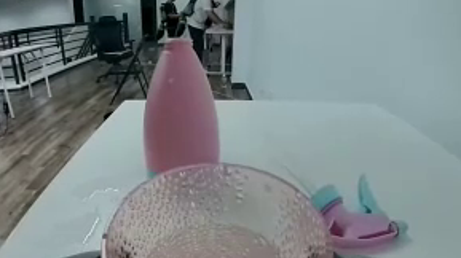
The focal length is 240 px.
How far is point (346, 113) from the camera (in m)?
0.478
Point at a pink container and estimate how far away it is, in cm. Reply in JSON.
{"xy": [217, 257], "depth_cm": 9.8}
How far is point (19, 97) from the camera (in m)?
3.183
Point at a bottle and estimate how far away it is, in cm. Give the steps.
Pixel: (182, 132)
Opposite edges: (145, 108), (212, 102)
Span in pixels = sqrt((212 - 145)^2 + (108 - 102)^2) = 67 px
Physical span ≈ 6.5 cm
Distance from the camera = focal length * physical span / span in pixels = 240 * 6.5 / 67 = 23.3 cm
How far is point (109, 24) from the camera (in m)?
3.463
